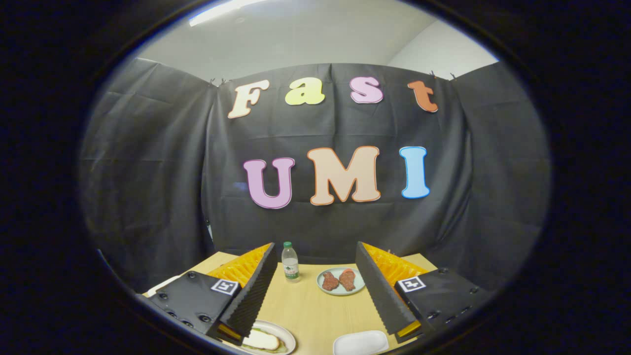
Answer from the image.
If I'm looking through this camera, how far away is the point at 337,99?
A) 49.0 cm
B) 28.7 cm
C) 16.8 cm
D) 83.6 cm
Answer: D
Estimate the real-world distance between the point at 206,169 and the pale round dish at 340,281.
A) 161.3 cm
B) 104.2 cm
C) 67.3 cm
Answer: B
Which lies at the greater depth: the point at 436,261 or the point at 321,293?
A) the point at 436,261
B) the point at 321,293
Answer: A
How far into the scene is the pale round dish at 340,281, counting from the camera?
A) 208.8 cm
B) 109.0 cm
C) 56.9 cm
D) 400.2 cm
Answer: C
